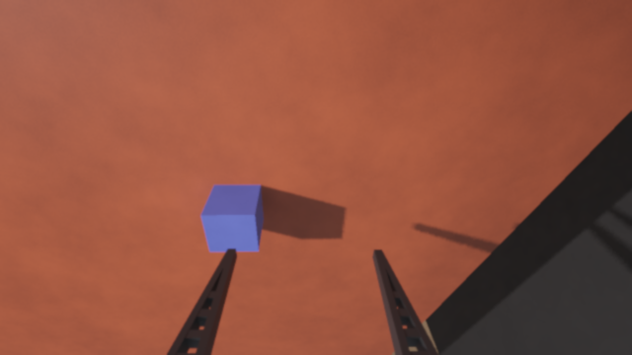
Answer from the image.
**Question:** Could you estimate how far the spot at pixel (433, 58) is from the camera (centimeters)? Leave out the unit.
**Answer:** 15.9

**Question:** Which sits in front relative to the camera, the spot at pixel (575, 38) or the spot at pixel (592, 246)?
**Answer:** spot at pixel (575, 38)

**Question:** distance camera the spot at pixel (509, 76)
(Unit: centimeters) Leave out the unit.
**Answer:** 16.7

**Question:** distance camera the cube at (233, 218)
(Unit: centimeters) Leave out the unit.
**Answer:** 17.3

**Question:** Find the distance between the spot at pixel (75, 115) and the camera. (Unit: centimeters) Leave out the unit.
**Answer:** 16.6

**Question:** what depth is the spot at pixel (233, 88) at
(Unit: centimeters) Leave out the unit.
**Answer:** 16.2

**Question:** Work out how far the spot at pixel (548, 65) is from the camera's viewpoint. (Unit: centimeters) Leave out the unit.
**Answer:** 16.5

